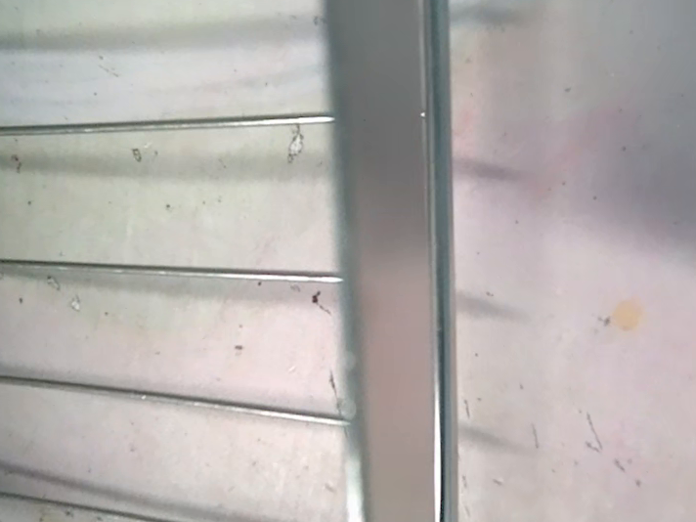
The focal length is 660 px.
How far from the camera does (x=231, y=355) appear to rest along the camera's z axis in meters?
0.181

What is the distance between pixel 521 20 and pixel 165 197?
0.101 meters

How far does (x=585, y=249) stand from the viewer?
140 mm

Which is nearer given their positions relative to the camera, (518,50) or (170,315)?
(518,50)

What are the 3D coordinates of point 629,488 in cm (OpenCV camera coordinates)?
(6.4, 4.8, 14.6)

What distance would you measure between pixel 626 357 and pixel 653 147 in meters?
0.043

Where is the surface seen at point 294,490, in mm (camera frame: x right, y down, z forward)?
(-13, 58, 182)

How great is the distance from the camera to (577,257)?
141 millimetres

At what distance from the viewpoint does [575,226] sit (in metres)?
0.140

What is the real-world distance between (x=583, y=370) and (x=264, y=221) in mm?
84

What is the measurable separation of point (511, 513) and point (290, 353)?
6.6 cm

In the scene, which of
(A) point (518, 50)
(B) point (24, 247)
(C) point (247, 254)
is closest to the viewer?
(A) point (518, 50)

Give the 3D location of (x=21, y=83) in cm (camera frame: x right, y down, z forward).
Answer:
(-9.1, -4.7, 19.1)

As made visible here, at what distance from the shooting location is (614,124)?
13.3 cm

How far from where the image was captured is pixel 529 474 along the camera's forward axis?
15.5 centimetres

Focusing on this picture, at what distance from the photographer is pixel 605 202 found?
0.137 metres

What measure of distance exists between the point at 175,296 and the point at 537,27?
0.114 meters

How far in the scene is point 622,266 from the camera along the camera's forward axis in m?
0.138

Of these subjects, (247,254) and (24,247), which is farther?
(24,247)

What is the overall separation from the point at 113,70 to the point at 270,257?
2.48 inches

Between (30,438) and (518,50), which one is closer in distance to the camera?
(518,50)

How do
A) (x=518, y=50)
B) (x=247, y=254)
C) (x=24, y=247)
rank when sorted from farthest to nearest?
(x=24, y=247) > (x=247, y=254) > (x=518, y=50)

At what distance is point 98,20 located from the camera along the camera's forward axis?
0.177 m
